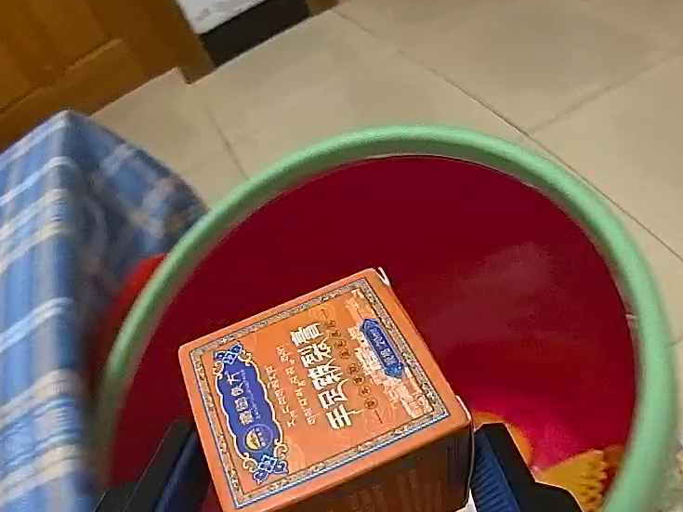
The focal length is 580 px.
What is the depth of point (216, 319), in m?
0.300
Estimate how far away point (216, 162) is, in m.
1.329
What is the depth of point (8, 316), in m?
0.255
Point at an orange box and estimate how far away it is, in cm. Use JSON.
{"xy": [334, 427], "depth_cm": 10.0}
